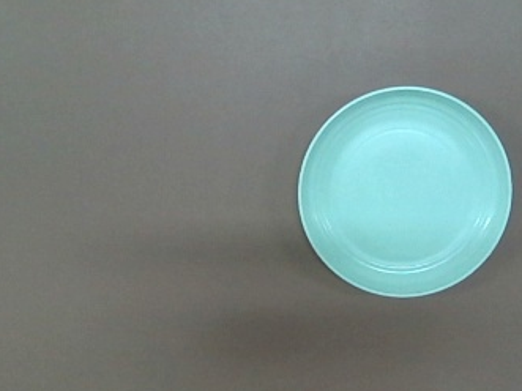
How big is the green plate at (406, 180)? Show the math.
Real size ≈ 19.6 cm
Opposite edges: (330, 267), (480, 116)
Size in the image = √((480 - 330)² + (267 - 116)²) = 213 px
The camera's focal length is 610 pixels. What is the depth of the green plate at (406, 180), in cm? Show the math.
Distance = focal length · real size / size in the image = 610 · 19.6 / 213 = 56.1 cm
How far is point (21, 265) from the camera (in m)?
0.61
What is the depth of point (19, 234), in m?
0.61
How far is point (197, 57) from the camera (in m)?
0.57
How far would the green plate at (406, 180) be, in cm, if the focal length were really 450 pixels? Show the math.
Distance = focal length · real size / size in the image = 450 · 19.6 / 213 = 41.4 cm
